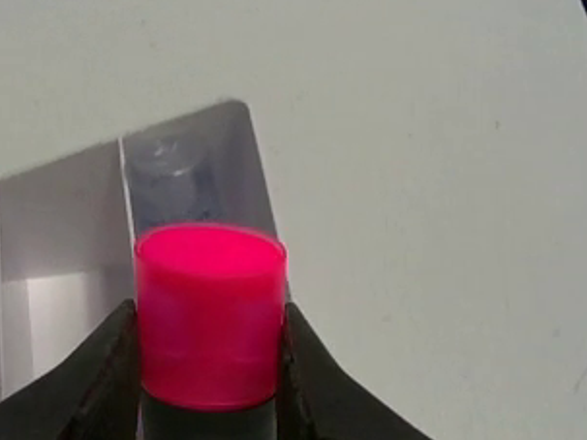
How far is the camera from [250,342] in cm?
12.6

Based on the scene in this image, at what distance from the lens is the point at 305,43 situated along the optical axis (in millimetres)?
480

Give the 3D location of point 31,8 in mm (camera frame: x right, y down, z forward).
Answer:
(-160, -129, 457)

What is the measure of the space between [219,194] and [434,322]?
0.532 feet

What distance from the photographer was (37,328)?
35.4cm

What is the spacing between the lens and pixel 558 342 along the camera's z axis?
0.408 metres

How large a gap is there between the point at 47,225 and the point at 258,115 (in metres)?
0.161

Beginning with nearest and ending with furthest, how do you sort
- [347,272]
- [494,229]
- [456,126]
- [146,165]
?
1. [146,165]
2. [347,272]
3. [494,229]
4. [456,126]

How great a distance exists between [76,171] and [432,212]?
0.214 m

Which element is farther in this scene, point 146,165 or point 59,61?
point 59,61

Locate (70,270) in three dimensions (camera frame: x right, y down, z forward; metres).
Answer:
(-0.111, 0.025, 0.371)

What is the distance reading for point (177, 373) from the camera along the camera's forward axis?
0.351 feet

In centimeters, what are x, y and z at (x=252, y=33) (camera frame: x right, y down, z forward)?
(-2.6, -11.6, 47.7)

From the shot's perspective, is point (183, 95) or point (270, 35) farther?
point (270, 35)

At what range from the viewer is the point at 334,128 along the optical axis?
1.479 ft

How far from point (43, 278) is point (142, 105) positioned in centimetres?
12.2

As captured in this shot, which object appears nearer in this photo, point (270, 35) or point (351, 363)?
point (351, 363)

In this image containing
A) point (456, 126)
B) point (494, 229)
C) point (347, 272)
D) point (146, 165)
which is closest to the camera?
point (146, 165)

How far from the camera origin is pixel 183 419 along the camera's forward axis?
12.4 centimetres

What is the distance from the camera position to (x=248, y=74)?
46.0cm

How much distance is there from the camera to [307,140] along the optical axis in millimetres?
444

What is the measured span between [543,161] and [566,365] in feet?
0.420

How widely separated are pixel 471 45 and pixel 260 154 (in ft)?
0.923
